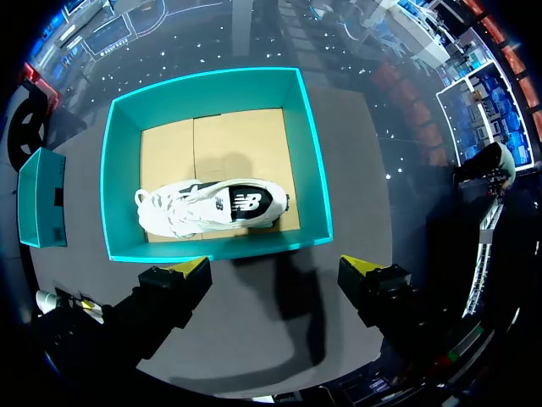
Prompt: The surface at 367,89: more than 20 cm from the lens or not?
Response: Yes.

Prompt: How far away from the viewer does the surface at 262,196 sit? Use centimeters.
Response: About 31.7 cm.

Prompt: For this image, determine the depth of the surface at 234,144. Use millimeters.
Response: About 373 mm.

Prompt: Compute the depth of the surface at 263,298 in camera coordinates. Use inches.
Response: About 14.1 in.

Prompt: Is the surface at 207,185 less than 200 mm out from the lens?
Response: No.

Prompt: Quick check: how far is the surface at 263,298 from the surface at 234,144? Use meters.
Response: About 0.348 m.

